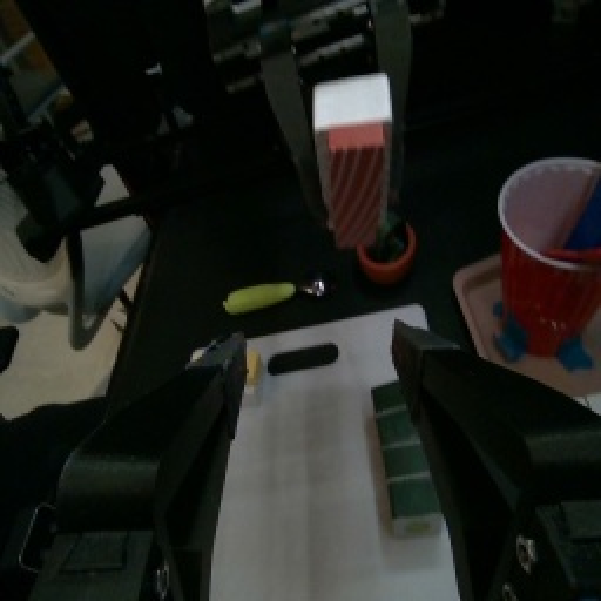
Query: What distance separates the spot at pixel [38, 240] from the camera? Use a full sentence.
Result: In this image, the depth of the spot at pixel [38, 240] is roughly 63 centimeters.
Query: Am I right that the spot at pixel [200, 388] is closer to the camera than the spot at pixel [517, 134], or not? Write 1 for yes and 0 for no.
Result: 1
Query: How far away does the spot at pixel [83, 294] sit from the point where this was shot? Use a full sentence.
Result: Along the camera's viewing axis, the spot at pixel [83, 294] is 84 centimeters out.
